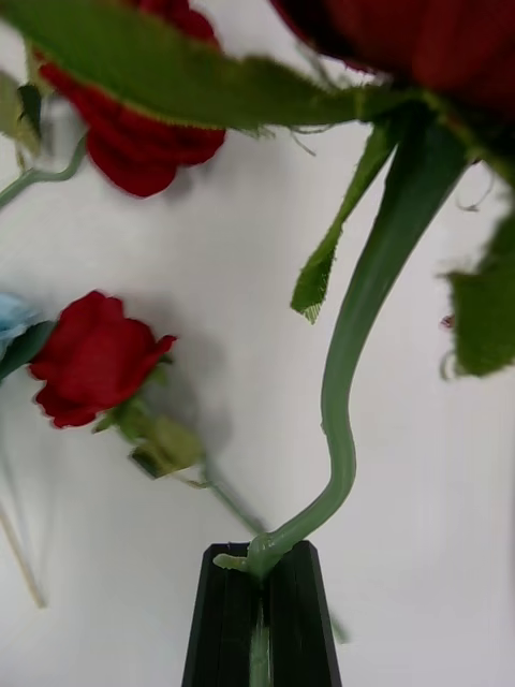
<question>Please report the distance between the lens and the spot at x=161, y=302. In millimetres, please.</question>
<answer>Estimated at 278 millimetres.</answer>
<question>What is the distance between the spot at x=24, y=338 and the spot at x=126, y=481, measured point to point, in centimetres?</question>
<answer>I get 13.7 centimetres.</answer>
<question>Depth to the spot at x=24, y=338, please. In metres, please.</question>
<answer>Around 0.241 metres.</answer>
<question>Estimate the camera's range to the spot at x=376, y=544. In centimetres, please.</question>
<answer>Roughly 29.2 centimetres.</answer>
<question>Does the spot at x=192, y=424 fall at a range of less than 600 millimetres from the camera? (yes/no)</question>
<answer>Yes</answer>
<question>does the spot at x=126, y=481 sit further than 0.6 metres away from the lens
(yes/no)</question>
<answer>No</answer>
